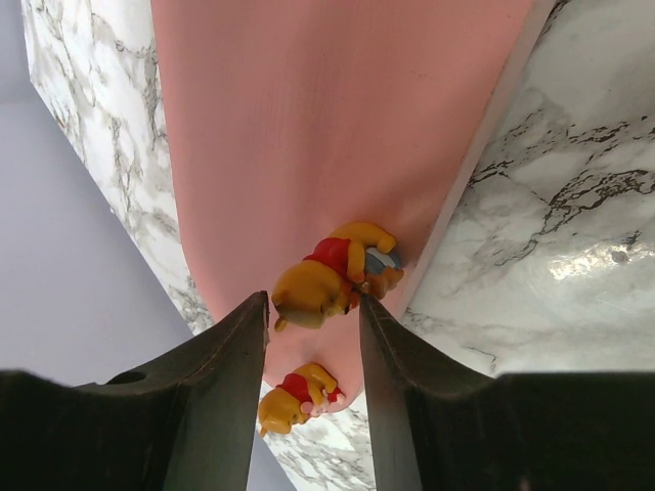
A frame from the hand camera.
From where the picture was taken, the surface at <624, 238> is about 13.0cm away.
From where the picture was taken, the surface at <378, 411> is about 9.0cm away.
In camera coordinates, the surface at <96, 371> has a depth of 46.6cm.
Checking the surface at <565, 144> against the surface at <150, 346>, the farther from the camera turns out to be the surface at <150, 346>.
